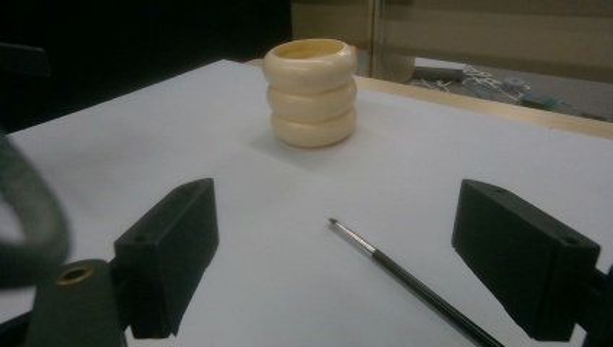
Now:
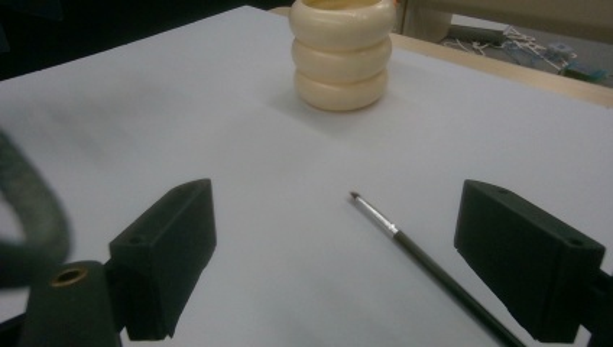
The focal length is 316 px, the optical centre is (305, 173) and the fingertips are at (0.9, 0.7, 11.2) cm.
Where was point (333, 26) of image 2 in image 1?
[302, 72]
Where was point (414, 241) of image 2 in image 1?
[392, 258]
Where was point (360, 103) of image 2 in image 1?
[333, 138]
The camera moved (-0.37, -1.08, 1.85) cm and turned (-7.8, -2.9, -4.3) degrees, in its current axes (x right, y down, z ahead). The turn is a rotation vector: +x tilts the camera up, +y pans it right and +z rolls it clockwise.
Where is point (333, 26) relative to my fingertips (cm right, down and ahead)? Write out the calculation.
In image 1: (302, 72)
Lens distortion: small
Without the rotation = (302, 72) rotated by (7.8, 2.9, 4.3) degrees = (328, 23)
Disparity in x = 328 - 333 = -5 px, too small to triangulate
Estimated depth ≈ 27.4 cm
Right of the camera = (x - centre x) * depth / focal length = (333 - 305) * 27.4 / 316 = 2.4 cm
Down from the camera = (y - centre y) * depth / focal length = (26 - 173) * 27.4 / 316 = -12.7 cm
From the fingertips = (right, down, depth) - fingertips = (2.4, -12.7, 27.4) - (0.9, 0.7, 11.2) = (1.5, -13.4, 16.2) cm
Between the fingers? no
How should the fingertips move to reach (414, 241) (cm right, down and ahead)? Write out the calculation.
In image 1: (392, 258)
Lens distortion: small
Without the rotation = (392, 258) rotated by (7.8, 2.9, 4.3) degrees = (402, 221)
Disparity in y = 221 - 241 = -20 px
Pixels from centre = 221 - 173 = 48 px
Depth = (focal length * move down - pixels from centre * move ahead) / disparity = (316 * (-1.08) - 48 * 1.85) / (-20) = (-341.28 - 88.8) / (-20) = -430.08 / (-20) = 21.5 cm
Right of the camera = (x - centre x) * depth / focal length = (414 - 305) * 21.5 / 316 = 7.4 cm
Down from the camera = (y - centre y) * depth / focal length = (241 - 173) * 21.5 / 316 = 4.6 cm
From the fingertips = (right, down, depth) - fingertips = (7.4, 4.6, 21.5) - (0.9, 0.7, 11.2) = (6.5, 3.9, 10.3) cm
Between the fingers? no
